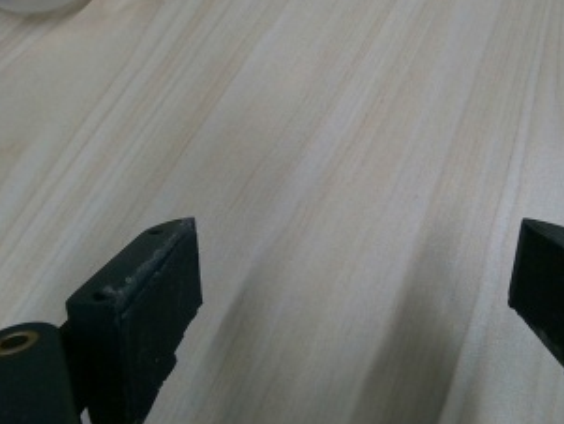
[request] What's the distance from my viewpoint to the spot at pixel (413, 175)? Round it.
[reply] 13 centimeters
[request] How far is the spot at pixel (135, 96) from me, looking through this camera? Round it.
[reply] 15 centimeters
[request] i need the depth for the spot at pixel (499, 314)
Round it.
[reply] 11 centimeters
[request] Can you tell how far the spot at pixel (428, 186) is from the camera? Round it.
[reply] 13 centimeters
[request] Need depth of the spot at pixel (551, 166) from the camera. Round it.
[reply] 13 centimeters
